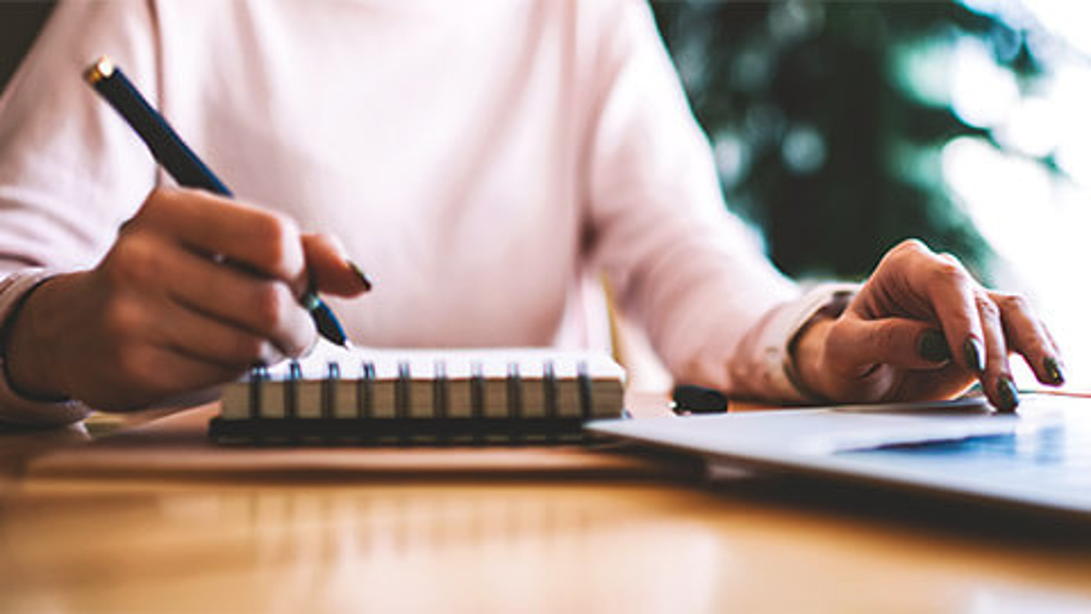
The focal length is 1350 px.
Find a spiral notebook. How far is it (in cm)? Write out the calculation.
Pixel: (419, 396)
Opposite edges: (223, 405), (619, 387)
Size in pixels = sqrt((619 - 223)**2 + (405 - 387)**2) = 396 px
Real size ~ 13.2 cm
Distance from the camera = focal length * real size / size in pixels = 1350 * 13.2 / 396 = 45.0 cm
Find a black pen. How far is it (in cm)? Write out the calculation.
Pixel: (182, 162)
Opposite edges: (94, 64), (346, 344)
Size in pixels = sqrt((346 - 94)**2 + (344 - 64)**2) = 377 px
Real size ~ 14.0 cm
Distance from the camera = focal length * real size / size in pixels = 1350 * 14.0 / 377 = 50.1 cm
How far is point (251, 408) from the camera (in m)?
0.44
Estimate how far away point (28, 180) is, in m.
0.66
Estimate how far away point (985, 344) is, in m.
0.52
